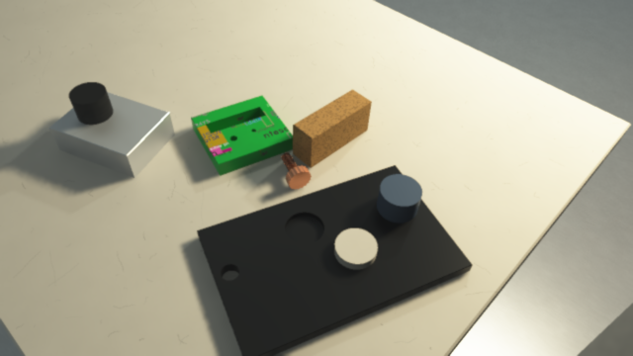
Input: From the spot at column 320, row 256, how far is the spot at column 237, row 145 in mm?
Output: 151
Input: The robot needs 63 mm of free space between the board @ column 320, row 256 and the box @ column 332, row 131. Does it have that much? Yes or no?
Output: no
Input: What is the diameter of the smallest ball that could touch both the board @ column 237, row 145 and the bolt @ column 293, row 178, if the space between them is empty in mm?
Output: 15
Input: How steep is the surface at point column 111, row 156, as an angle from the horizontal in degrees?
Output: 90
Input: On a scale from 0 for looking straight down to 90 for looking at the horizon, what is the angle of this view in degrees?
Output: 42
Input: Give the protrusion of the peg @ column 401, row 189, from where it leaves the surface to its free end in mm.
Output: 24
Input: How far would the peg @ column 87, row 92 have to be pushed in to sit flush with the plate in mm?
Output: 26
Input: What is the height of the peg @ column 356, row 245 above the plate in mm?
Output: 9
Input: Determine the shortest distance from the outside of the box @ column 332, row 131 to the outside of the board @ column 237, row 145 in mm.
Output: 5
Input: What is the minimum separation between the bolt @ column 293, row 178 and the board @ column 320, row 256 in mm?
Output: 16
